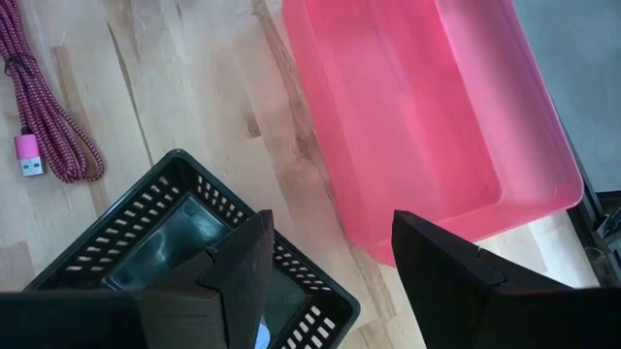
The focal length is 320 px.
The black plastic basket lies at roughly 9.4 in from the camera.
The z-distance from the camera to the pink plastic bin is 12.1 in.
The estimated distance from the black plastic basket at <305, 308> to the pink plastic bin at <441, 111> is 8.7 in.
